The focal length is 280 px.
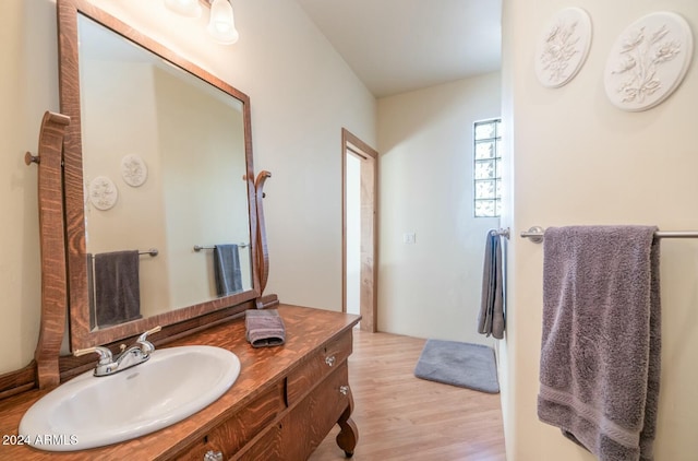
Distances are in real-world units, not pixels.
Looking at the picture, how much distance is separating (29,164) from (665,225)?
1.73 m

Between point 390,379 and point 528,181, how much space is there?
186cm

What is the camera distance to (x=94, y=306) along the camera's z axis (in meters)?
0.82

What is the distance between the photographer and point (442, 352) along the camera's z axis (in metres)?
2.66

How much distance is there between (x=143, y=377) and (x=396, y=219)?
2.70m

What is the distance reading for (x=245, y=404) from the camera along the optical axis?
700mm

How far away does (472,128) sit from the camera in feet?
9.16

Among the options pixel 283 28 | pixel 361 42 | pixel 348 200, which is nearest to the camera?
pixel 283 28

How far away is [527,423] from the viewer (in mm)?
1074

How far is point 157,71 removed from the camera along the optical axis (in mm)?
1039

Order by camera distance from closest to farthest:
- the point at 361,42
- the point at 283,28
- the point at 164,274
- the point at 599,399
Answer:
the point at 599,399 < the point at 164,274 < the point at 283,28 < the point at 361,42

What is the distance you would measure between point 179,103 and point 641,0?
5.14ft

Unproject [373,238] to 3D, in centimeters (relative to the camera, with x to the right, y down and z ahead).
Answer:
(29, 10, 323)

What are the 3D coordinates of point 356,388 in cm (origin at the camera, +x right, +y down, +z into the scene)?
(5, 121, 212)

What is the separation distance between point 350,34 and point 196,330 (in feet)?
7.37

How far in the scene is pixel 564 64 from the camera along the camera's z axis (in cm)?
94

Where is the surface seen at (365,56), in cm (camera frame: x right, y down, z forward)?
(15, -152, 242)

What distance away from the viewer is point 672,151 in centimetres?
77

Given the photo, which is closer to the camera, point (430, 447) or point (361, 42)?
point (430, 447)

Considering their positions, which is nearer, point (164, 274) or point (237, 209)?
point (164, 274)

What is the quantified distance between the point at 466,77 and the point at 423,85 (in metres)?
0.42

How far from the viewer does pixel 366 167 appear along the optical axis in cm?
326

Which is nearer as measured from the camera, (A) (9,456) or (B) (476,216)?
(A) (9,456)
